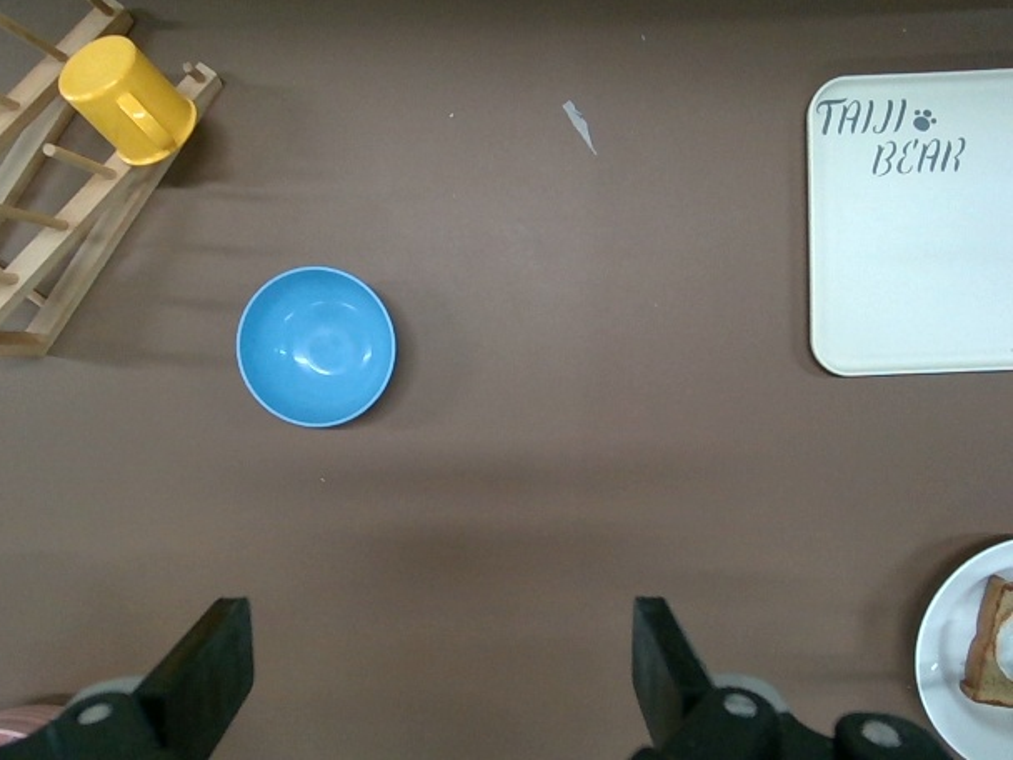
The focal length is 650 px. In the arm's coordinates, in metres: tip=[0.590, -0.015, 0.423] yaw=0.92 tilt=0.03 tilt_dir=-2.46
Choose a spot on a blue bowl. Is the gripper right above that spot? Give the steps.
Blue bowl: at (315, 342)
Going straight down, the gripper lands at: (489, 398)
Error right in the image ≈ -0.153 m
Error up in the image ≈ 0.054 m
Image right, in the arm's axes = (cos(yaw), sin(yaw)) = (cos(0.92), sin(0.92)) = (0.606, 0.796)
Image up, in the arm's axes = (-sin(yaw), cos(yaw)) = (-0.796, 0.606)
Move = error right * image right + error up * image up = -0.153 * (0.606, 0.796) + 0.054 * (-0.796, 0.606) = (-0.136, -0.089) m
New position = tip + move = (0.590, -0.015) + (-0.136, -0.089) = (0.454, -0.104) m
Distance to move = sqrt((-0.136)^2 + (-0.089)^2) = 0.163 m
Lined up (within 0.02 m)? 0.163 >= 0.02, so no
